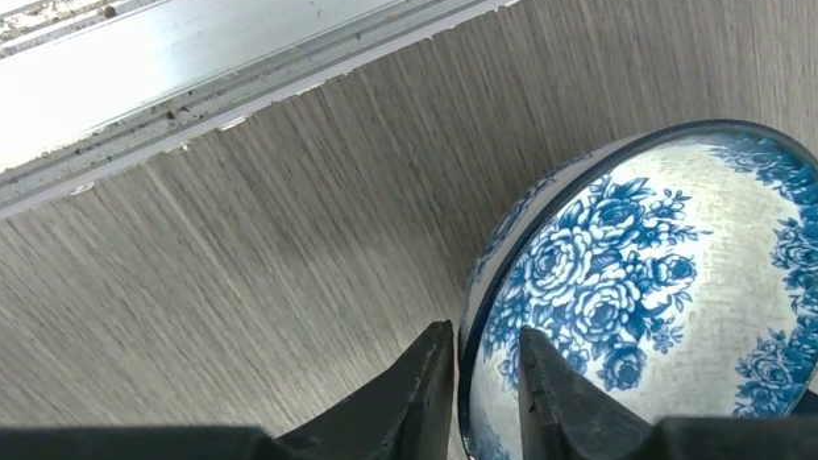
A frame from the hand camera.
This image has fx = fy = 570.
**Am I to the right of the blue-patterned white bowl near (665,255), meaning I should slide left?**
no

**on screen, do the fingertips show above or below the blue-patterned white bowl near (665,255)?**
below

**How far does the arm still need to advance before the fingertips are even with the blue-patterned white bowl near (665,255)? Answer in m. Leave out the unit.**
0.036

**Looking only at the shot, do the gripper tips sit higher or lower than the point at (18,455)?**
higher

